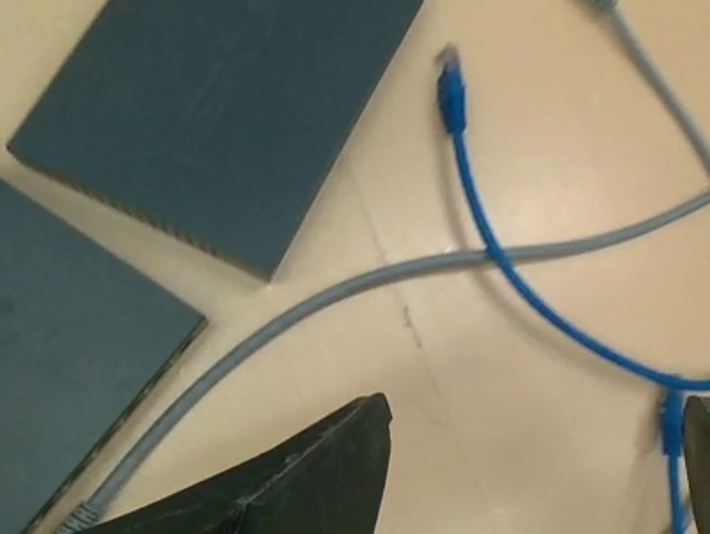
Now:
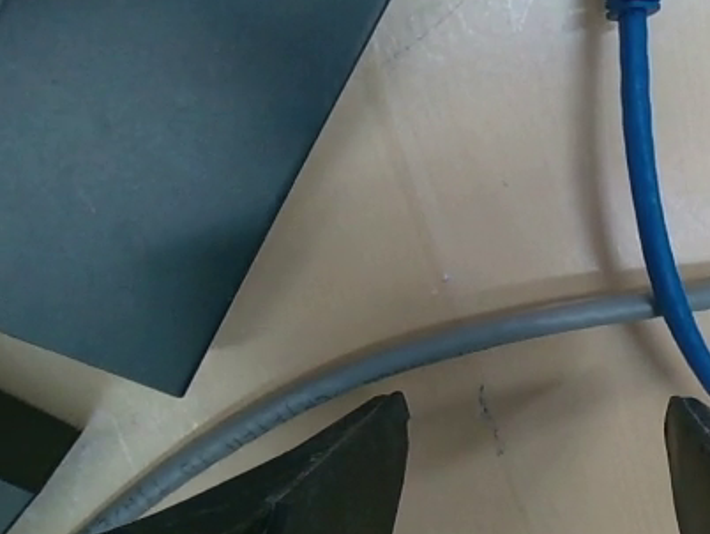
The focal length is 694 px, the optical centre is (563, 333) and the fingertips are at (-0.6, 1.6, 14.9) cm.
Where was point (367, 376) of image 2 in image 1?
[340, 295]
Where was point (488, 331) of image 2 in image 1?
[404, 269]
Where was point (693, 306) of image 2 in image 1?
[514, 264]
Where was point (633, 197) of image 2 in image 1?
[471, 212]
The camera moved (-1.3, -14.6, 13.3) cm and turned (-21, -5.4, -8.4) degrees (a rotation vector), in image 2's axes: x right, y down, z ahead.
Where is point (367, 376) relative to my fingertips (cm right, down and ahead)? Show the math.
In image 1: (340, 295)
Lens distortion: small
Without the rotation = (340, 295) rotated by (21, 5.4, 8.4) degrees = (420, -4)
Shift in y = -4 − 376 = -380 px
Pixels from centre = -4 − 333 = -337 px
Depth = (focal length × move down − pixels from centre × move ahead) ÷ shift = (694 × (-14.6) − (-337) × 13.3) ÷ (-380) = (-10132.4 − (-4482.1)) ÷ (-380) = -5650.3 ÷ (-380) = 14.9 cm
Right of the camera = (x − centre x) × depth ÷ focal length = (367 − 563) × 14.9 ÷ 694 = -4.2 cm
Down from the camera = (y − centre y) × depth ÷ focal length = (376 − 333) × 14.9 ÷ 694 = 0.9 cm
Offset = (right, down, depth) − fingertips = (-4.2, 0.9, 14.9) − (-0.6, 1.6, 14.9) = (-3.6, -0.7, 0.0) cm
If I closed now, would that point be between the fingertips? maybe
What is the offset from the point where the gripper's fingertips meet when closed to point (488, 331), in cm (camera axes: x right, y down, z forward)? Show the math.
In image 1: (404, 269)
Lens distortion: small
Without the rotation = (404, 269) rotated by (21, 5.4, 8.4) degrees = (490, -26)
Shift in y = -26 − 331 = -357 px
Pixels from centre = -26 − 333 = -359 px
Depth = (focal length × move down − pixels from centre × move ahead) ÷ shift = (694 × (-14.6) − (-359) × 13.3) ÷ (-357) = (-10132.4 − (-4774.7)) ÷ (-357) = -5357.7 ÷ (-357) = 15.0 cm
Right of the camera = (x − centre x) × depth ÷ focal length = (488 − 563) × 15.0 ÷ 694 = -1.6 cm
Down from the camera = (y − centre y) × depth ÷ focal length = (331 − 333) × 15.0 ÷ 694 = 0.0 cm
Offset = (right, down, depth) − fingertips = (-1.6, 0.0, 15.0) − (-0.6, 1.6, 14.9) = (-1.0, -1.6, 0.1) cm
If I closed now, would that point be between the fingertips? maybe
